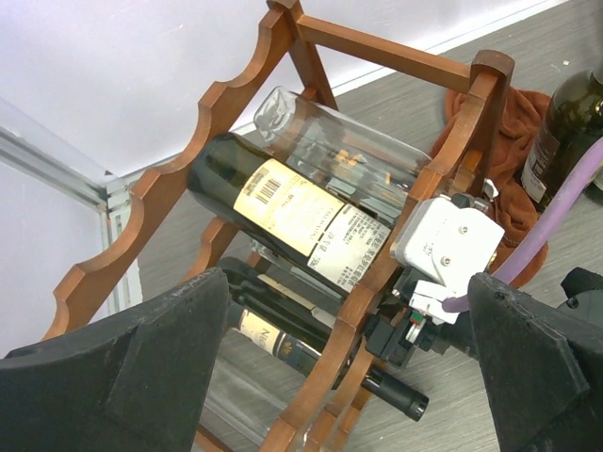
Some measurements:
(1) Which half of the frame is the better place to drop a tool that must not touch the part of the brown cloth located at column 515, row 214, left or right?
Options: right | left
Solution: left
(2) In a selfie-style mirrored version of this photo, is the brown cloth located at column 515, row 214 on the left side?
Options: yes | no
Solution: yes
